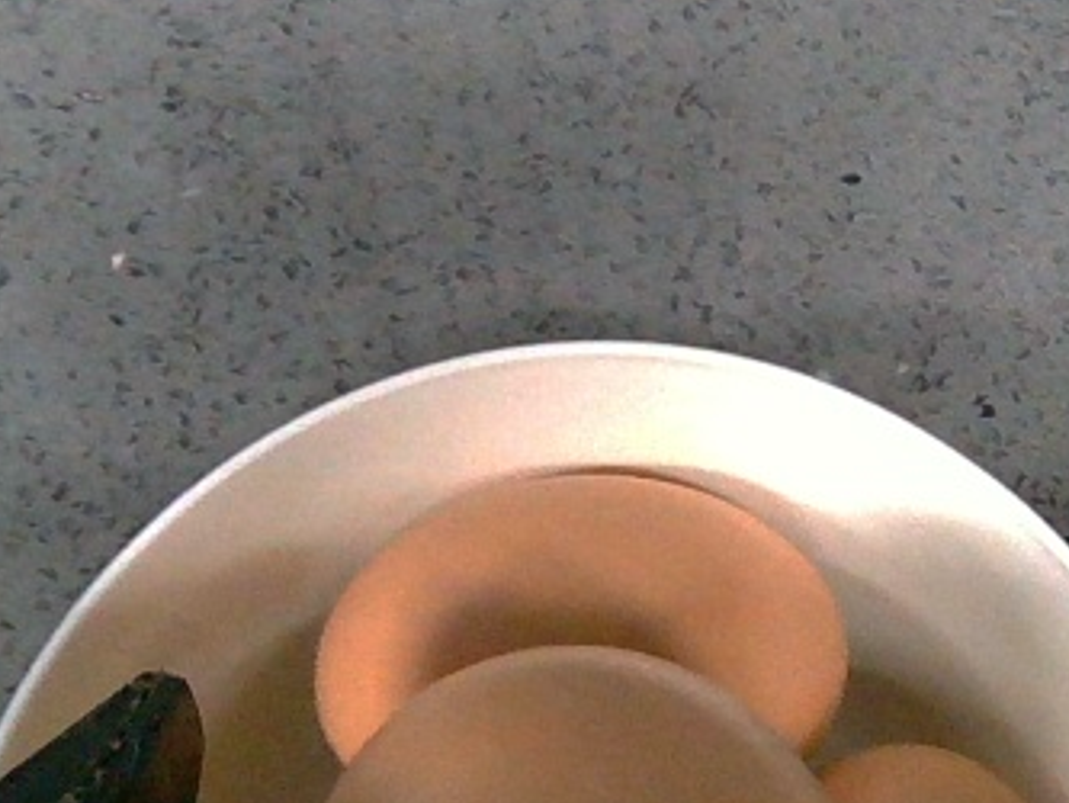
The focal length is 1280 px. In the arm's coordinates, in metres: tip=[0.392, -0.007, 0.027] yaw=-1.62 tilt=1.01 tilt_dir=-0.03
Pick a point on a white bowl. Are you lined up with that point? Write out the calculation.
White bowl: pixel (996, 653)
Going straight down, the gripper lands at: (696, 717)
Offset right in the picture ≈ 0.031 m
Offset up in the picture ≈ 0.014 m
Picture right, in the arm's axes = (cos(yaw), sin(yaw)) = (cos(-1.62), sin(-1.62)) = (-0.049, -0.999)
Picture up, in the arm's axes = (-sin(yaw), cos(yaw)) = (0.999, -0.049)
Move = offset right × picture right + offset up × picture up = 0.031 × (-0.049, -0.999) + 0.014 × (0.999, -0.049) = (0.012, -0.032) m
New position = tip + move = (0.392, -0.007) + (0.012, -0.032) = (0.404, -0.039) m
Length of the move = √(0.012² + (-0.032)²) = 0.034 m
Lined up (within 0.02 m)? 0.034 ≥ 0.02, so no
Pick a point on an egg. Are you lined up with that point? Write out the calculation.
Egg: pixel (627, 560)
Going straight down, the gripper lands at: (696, 717)
Offset right in the picture ≈ -0.006 m
Offset up in the picture ≈ 0.020 m
Picture right, in the arm's axes = (cos(yaw), sin(yaw)) = (cos(-1.62), sin(-1.62)) = (-0.049, -0.999)
Picture up, in the arm's axes = (-sin(yaw), cos(yaw)) = (0.999, -0.049)
Move = offset right × picture right + offset up × picture up = -0.006 × (-0.049, -0.999) + 0.020 × (0.999, -0.049) = (0.020, 0.005) m
New position = tip + move = (0.392, -0.007) + (0.020, 0.005) = (0.412, -0.002) m
Length of the move = √(0.020² + 0.005²) = 0.021 m
Lined up (within 0.02 m)? 0.021 ≥ 0.02, so no
